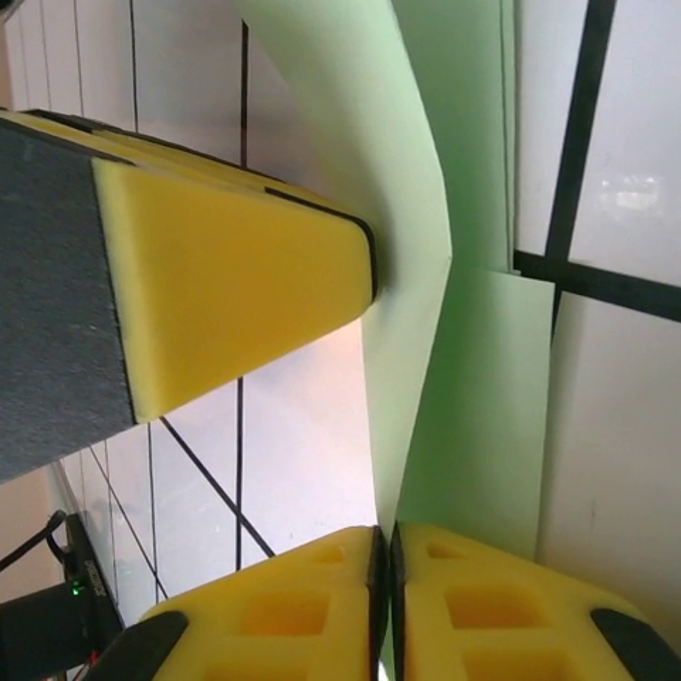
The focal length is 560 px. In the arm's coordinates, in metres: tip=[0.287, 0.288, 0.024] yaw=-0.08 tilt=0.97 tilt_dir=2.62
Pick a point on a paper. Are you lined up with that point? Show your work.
Paper: pixel (338, 53)
Where the gripper would land, going straight down: (447, 530)
Gap right in the picture ~ -0.009 m
Gap up in the picture ~ 0.084 m
Picture right, in the arm's axes = (cos(yaw), sin(yaw)) = (cos(-0.08), sin(-0.08)) = (0.997, -0.080)
Picture up, in the arm's axes = (-sin(yaw), cos(yaw)) = (0.080, 0.997)
Move = gap right * picture right + gap up * picture up = -0.009 * (0.997, -0.080) + 0.084 * (0.080, 0.997) = (-0.002, 0.084) m
Goal = tip + move = (0.287, 0.288) + (-0.002, 0.084) = (0.285, 0.372) m
Distance to move = sqrt((-0.002)**2 + 0.084**2) = 0.084 m
Lined up (within 0.02 m)? 0.084 >= 0.02, so no
